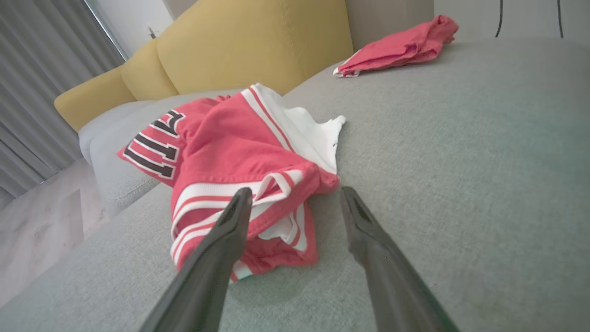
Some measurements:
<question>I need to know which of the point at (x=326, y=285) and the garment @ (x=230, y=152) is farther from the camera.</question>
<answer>garment @ (x=230, y=152)</answer>
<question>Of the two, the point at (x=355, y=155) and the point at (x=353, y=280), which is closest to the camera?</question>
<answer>point at (x=353, y=280)</answer>
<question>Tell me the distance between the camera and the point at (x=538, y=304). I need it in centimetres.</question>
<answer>9.8</answer>
